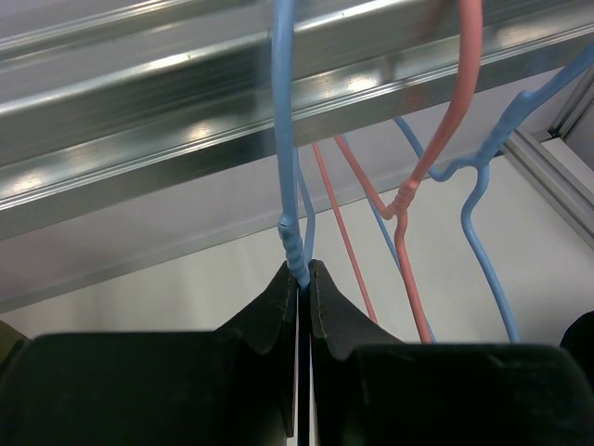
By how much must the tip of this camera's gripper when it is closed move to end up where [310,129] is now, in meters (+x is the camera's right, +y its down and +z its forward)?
(0.001, -0.040, -0.067)

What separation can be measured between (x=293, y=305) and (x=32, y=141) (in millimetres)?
74

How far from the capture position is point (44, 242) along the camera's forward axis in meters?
0.528

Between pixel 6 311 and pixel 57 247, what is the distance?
0.163 metres

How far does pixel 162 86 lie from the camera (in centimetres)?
6.5

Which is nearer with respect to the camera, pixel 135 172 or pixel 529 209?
pixel 135 172

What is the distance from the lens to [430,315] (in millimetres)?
524

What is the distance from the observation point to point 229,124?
2.98 inches

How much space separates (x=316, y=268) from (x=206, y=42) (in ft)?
0.282

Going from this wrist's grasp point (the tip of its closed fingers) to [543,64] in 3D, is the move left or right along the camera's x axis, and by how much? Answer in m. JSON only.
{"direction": "right", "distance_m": 0.058}

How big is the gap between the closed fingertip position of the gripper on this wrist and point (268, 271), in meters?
0.442

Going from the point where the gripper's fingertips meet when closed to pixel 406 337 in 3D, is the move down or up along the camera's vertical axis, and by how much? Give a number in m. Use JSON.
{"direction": "down", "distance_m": 0.142}

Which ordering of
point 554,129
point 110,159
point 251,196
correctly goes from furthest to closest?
point 554,129 > point 251,196 > point 110,159

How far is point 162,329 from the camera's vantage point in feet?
1.798

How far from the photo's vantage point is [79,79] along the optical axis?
0.203ft

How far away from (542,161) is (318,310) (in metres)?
0.669

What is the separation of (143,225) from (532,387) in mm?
598

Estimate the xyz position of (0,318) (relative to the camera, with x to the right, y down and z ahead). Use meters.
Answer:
(-0.489, 0.153, 0.581)

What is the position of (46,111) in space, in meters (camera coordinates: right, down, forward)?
(-0.044, -0.019, 0.062)

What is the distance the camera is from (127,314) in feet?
1.857

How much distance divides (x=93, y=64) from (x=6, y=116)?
0.054 feet

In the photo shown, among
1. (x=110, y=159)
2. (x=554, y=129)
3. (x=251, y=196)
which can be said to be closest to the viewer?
(x=110, y=159)

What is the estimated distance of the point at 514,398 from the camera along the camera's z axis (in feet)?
0.102

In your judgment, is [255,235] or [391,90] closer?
[391,90]

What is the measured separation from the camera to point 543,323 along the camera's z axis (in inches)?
19.86

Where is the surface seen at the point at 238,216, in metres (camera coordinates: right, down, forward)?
(-0.110, -0.011, 0.624)
